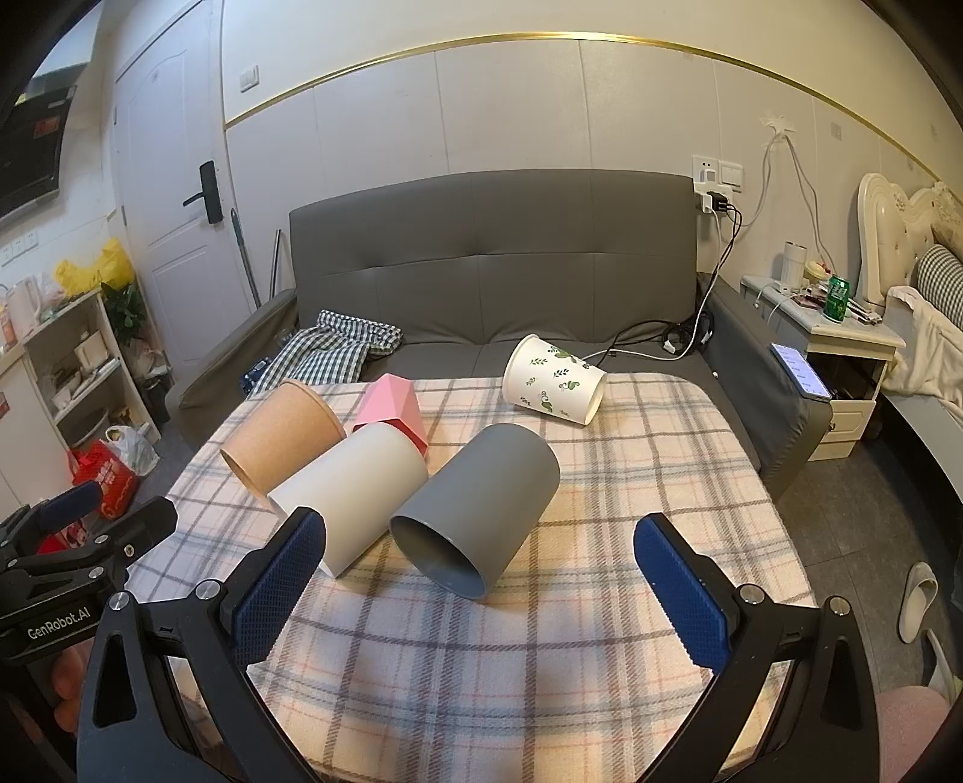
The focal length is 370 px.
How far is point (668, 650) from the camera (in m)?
0.159
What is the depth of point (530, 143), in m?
0.802
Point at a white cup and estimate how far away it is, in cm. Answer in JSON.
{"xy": [356, 491], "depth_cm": 21.7}
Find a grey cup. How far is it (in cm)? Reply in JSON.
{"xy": [479, 506], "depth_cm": 19.1}
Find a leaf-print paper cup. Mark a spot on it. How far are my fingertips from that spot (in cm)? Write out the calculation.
Where the fingertips would meet: at (484, 507), depth ≈ 12.9 cm
Leaf-print paper cup: at (554, 379), depth ≈ 31.9 cm
Forward = object depth - fingertip depth = 31.9 - 12.9 = 19.0 cm
Right of the fingertips ≈ 6.2 cm
Down from the fingertips ≈ -5.8 cm
Distance = sqrt(forward^2 + right^2 + down^2) = sqrt(19.0^2 + 6.2^2 + (-5.8)^2) = 20.8 cm
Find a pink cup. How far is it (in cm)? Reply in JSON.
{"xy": [395, 412], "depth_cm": 27.9}
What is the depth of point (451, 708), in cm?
14.8
